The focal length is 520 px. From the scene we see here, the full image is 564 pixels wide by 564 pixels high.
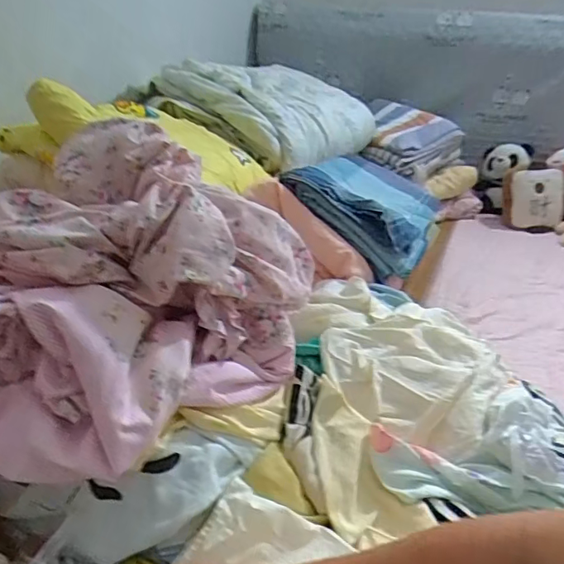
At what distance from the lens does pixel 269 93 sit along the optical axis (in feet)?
4.265

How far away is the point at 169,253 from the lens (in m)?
0.516

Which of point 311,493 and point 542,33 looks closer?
point 311,493

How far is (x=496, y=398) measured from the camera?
2.126 feet

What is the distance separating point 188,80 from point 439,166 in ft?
2.544

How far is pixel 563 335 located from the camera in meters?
1.041

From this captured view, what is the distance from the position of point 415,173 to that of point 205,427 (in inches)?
47.35

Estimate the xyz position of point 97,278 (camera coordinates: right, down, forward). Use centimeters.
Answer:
(-18.2, -0.4, 51.7)

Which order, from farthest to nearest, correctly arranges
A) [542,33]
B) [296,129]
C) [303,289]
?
1. [542,33]
2. [296,129]
3. [303,289]

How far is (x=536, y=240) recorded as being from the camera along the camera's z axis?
151.5 centimetres

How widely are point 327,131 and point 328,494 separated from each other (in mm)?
920

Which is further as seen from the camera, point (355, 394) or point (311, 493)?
point (355, 394)

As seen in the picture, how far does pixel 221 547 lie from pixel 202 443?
0.098 metres

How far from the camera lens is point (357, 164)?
1.211 m

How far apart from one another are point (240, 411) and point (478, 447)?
27.2 cm

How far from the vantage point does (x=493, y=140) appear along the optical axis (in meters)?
1.725

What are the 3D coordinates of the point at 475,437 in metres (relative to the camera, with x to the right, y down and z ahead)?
(0.223, 0.178, 0.602)

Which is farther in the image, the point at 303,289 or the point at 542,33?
the point at 542,33

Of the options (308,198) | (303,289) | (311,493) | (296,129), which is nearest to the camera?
(311,493)

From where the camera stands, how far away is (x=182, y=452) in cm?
52.1

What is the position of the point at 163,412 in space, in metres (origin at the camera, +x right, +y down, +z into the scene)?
(-0.111, 0.122, 0.490)

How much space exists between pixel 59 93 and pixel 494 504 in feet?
2.741

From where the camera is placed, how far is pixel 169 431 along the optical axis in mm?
523
